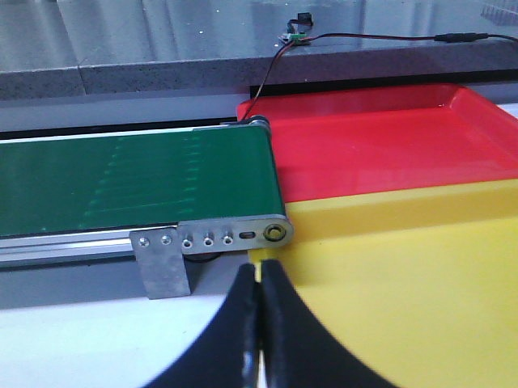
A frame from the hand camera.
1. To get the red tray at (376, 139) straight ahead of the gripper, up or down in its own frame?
Down.
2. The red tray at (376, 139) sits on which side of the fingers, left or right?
Right.
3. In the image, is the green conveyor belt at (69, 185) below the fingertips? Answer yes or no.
No.
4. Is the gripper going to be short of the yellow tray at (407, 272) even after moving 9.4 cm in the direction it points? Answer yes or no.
Yes.
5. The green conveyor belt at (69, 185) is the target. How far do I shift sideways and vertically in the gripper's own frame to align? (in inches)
Left 6.2 in / down 1.8 in.
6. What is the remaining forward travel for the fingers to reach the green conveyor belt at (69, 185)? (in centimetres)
About 20.8 cm.
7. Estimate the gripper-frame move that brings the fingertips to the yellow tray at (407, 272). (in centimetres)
Right 11.6 cm / down 10.7 cm / forward 17.7 cm.
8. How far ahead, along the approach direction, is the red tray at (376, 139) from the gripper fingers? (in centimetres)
About 40.6 cm.
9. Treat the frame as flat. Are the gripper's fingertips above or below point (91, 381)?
Above.
